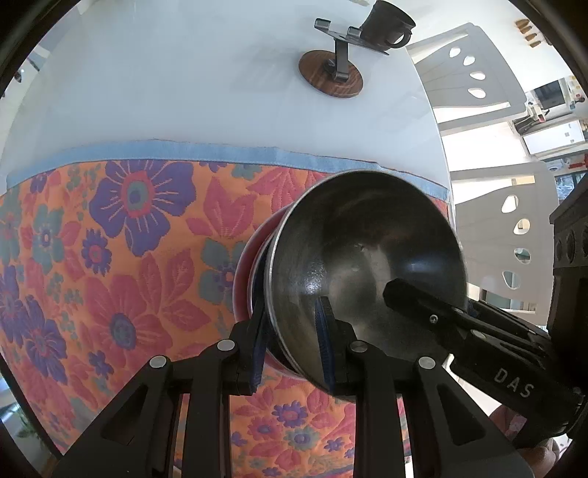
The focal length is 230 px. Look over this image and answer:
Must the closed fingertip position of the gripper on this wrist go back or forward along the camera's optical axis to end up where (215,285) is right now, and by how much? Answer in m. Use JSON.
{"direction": "forward", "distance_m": 0.054}

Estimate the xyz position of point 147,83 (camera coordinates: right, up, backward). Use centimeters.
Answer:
(-16.9, 18.9, -16.9)

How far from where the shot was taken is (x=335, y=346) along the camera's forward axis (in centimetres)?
8.0

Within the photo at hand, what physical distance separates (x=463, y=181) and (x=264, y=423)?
0.62 m

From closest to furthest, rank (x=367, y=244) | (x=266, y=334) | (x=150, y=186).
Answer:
(x=266, y=334) < (x=367, y=244) < (x=150, y=186)

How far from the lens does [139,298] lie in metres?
0.17

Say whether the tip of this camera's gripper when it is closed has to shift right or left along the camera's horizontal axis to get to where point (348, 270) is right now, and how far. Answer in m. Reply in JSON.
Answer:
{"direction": "right", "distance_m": 0.037}

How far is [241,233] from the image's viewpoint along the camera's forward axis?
0.629 ft

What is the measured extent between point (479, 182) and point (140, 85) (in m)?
0.67

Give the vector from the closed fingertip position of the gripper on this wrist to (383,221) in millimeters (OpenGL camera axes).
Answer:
(58, 51, -5)

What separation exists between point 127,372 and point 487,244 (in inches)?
26.61

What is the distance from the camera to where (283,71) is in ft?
0.70

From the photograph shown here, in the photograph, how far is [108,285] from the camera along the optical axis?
15.6cm

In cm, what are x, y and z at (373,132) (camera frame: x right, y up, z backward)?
(9.9, 14.1, -24.1)

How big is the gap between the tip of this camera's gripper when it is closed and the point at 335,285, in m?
0.03

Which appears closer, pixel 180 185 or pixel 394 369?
pixel 394 369

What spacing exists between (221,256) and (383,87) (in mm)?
322

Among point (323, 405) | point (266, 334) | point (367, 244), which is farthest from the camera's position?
point (323, 405)

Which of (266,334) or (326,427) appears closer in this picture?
(266,334)

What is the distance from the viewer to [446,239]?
0.12m

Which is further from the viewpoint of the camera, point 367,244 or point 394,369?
point 367,244

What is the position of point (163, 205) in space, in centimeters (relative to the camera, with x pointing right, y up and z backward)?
(-11.4, 3.6, -17.4)

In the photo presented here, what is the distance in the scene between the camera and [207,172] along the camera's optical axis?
18.6 cm

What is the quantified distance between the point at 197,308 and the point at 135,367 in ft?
0.32

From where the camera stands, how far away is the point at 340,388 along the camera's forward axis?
0.07 metres

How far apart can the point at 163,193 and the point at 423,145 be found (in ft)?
1.09

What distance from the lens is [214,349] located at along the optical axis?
73mm
